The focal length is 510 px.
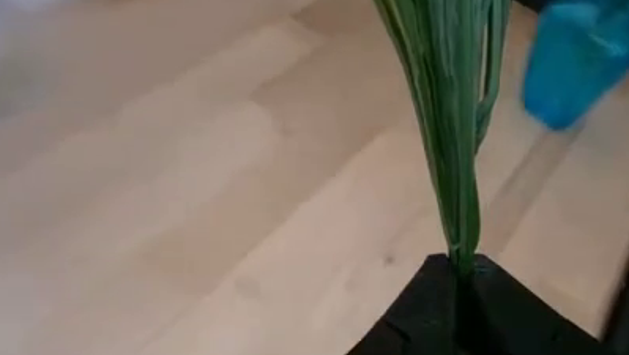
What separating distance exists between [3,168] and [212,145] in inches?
4.59

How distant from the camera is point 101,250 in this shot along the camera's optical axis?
29.6 centimetres

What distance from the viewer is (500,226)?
1.102 ft

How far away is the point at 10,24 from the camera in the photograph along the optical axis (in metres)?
0.407

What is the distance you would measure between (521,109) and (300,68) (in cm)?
18.8

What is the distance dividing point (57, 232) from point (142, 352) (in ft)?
0.287

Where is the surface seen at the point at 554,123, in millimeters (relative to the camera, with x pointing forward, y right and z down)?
(394, 196, -44)

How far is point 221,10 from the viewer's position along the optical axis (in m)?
0.452

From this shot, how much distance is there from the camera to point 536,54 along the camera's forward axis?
1.231ft

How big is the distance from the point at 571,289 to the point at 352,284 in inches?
5.70

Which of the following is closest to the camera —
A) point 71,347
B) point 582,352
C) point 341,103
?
point 582,352

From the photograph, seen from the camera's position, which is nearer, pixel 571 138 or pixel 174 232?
pixel 174 232

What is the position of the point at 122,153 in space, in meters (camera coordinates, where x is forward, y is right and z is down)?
(0.340, -0.118, -0.015)

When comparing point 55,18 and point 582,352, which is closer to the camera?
point 582,352

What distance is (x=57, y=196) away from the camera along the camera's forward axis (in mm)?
316

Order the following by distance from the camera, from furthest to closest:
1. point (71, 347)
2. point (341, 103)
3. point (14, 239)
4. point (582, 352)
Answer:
point (341, 103)
point (14, 239)
point (71, 347)
point (582, 352)

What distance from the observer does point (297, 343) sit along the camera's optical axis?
272 millimetres

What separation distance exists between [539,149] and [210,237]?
0.260 metres

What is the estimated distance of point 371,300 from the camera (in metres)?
0.291

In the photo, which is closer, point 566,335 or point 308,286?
point 566,335

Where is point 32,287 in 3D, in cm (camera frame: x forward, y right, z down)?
(27.9, -14.1, 5.6)

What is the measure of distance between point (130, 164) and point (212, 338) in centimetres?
12.7

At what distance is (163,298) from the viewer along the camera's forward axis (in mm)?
281
